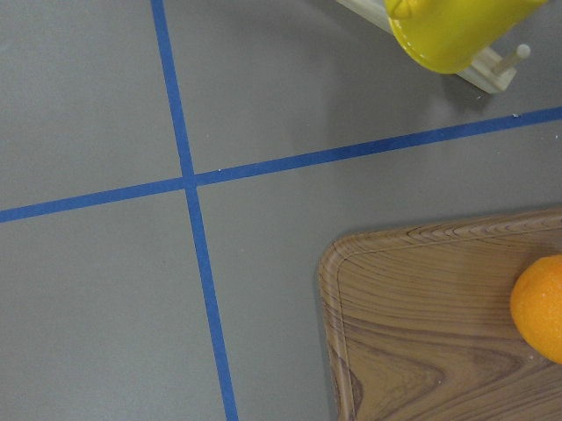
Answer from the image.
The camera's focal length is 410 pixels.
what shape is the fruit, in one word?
round
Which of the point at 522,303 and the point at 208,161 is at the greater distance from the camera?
the point at 208,161
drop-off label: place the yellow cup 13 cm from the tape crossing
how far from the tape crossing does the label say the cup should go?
13 cm
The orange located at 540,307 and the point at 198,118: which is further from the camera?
the point at 198,118
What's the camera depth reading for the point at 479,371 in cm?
about 31 cm
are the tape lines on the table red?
no, the tape lines are blue.
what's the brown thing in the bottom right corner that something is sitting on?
a wood-grain tray
